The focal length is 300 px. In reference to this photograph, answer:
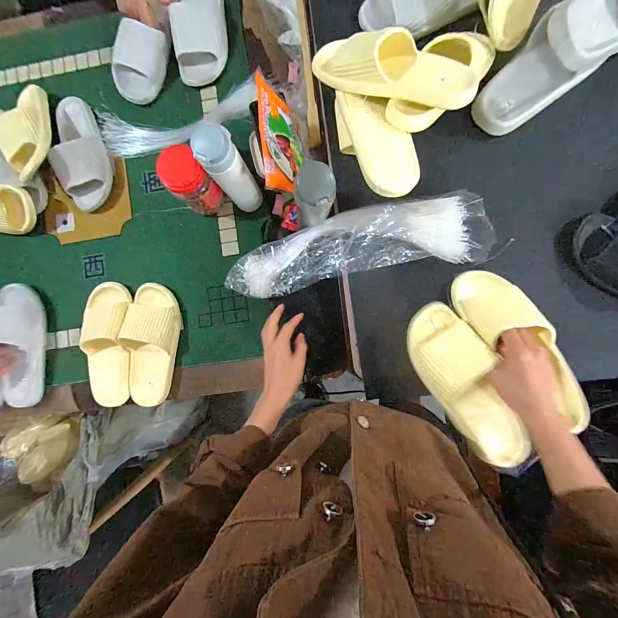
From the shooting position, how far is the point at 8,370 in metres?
0.698

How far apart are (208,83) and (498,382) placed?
86.9 cm

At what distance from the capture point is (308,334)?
2.132 feet

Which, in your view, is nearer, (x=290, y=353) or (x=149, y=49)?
(x=290, y=353)

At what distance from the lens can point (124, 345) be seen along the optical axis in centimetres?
65.8

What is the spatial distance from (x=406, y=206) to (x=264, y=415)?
0.400 meters

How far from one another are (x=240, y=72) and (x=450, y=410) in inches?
33.60

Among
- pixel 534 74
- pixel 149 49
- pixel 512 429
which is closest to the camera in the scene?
pixel 512 429

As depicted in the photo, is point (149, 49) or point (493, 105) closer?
point (493, 105)

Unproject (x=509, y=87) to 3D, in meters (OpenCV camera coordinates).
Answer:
(0.348, -0.385, 0.521)

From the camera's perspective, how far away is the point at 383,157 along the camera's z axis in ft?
1.529

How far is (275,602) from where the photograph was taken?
162mm

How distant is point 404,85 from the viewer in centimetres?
47.3

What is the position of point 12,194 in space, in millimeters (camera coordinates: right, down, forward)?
(-686, -264, 694)

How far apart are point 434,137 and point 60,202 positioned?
87.6 centimetres

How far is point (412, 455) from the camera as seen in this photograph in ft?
1.145

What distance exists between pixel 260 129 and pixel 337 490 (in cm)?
51.0

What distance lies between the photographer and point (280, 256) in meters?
0.549

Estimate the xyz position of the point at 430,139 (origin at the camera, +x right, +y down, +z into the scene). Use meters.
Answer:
(0.214, -0.299, 0.530)

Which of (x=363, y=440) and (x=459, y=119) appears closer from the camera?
(x=363, y=440)

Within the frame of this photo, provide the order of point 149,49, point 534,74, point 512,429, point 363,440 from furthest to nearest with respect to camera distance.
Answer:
point 149,49 → point 534,74 → point 512,429 → point 363,440

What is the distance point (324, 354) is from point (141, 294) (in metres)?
0.434

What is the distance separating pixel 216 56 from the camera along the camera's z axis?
69.6 centimetres
